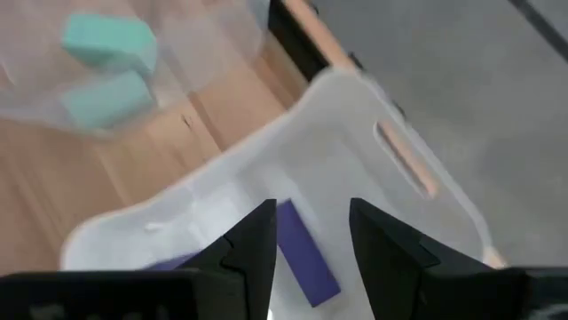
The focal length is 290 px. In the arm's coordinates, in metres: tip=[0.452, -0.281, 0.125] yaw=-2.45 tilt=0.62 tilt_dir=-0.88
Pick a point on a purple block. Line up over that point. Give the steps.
Purple block: at (305, 254)
Where the gripper would land: (303, 223)
Gap right in the image ≈ 0.001 m
Gap up in the image ≈ -0.022 m
Image right, in the arm's axes = (cos(yaw), sin(yaw)) = (cos(-2.45), sin(-2.45)) = (-0.770, -0.638)
Image up, in the arm's axes = (-sin(yaw), cos(yaw)) = (0.638, -0.770)
Move = gap right × image right + gap up × image up = 0.001 × (-0.770, -0.638) + (-0.022) × (0.638, -0.770) = (-0.015, 0.016) m
Target = tip + move = (0.452, -0.281) + (-0.015, 0.016) = (0.437, -0.265) m
Length of the move = √((-0.015)² + 0.016²) = 0.022 m
Lined up before moving (within 0.02 m)? 0.022 ≥ 0.02, so no
